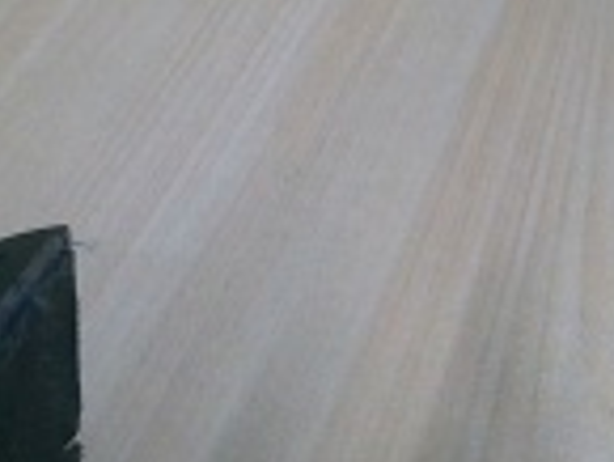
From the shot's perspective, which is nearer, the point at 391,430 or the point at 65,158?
the point at 391,430

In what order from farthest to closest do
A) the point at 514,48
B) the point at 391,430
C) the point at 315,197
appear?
the point at 514,48 → the point at 315,197 → the point at 391,430

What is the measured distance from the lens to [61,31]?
0.588 feet

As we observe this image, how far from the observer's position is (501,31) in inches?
7.24

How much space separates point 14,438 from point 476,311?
87 mm

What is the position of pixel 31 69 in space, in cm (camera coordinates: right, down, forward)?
(-5.2, -3.1, 17.3)

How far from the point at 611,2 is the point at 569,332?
3.11 inches

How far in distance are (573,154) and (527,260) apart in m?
0.026

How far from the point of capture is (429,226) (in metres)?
0.158

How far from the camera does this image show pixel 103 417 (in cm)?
13.6

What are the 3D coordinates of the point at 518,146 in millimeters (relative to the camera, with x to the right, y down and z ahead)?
(38, -15, 168)

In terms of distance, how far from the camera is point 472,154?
0.547 feet

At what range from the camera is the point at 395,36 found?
0.598 ft

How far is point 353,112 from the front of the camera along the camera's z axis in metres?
0.171

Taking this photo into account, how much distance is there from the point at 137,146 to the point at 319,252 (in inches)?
1.54

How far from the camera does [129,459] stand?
0.436 ft

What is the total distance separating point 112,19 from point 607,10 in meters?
0.100

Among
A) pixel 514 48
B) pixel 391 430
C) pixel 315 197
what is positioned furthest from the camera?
pixel 514 48

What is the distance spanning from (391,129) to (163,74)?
45 mm

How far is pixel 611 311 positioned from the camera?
15.0 centimetres

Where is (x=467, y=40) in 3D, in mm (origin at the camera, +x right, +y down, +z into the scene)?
(32, -38, 183)

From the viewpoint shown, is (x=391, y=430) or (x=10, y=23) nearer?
(x=391, y=430)

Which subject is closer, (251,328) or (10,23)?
(251,328)
